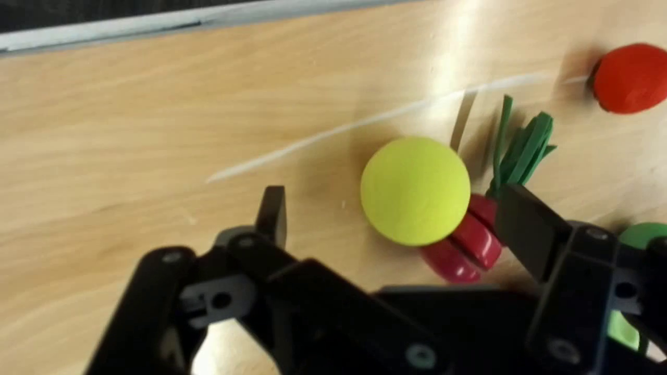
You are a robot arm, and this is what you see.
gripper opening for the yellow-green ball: 5.7cm
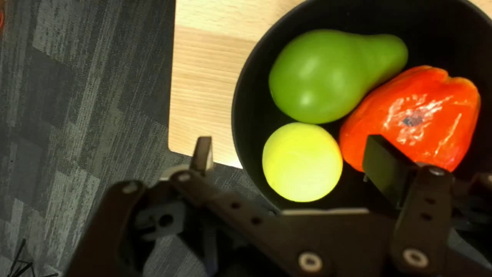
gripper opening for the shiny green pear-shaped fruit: 7.6cm
